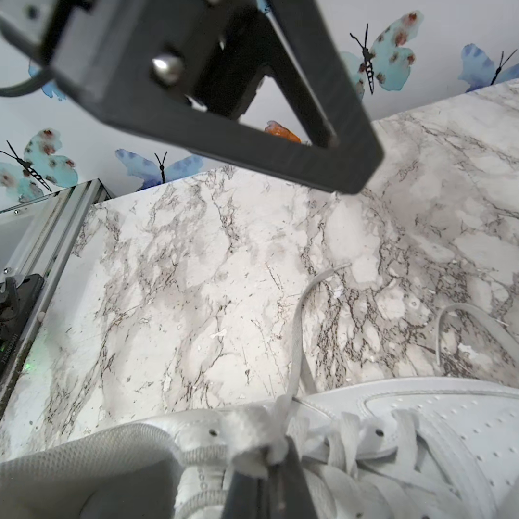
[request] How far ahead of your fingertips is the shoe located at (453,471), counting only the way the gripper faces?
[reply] 2.7cm ahead.
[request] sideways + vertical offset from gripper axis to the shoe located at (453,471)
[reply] Move 8.2cm to the right and 4.3cm down.
